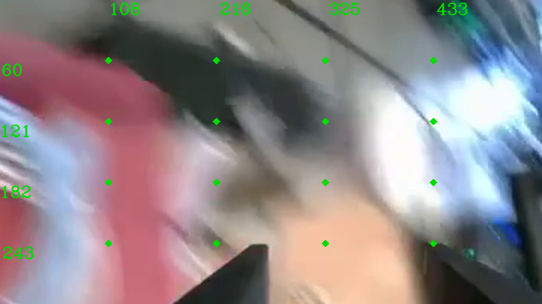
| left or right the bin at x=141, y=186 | Left |
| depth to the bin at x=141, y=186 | 291 mm |
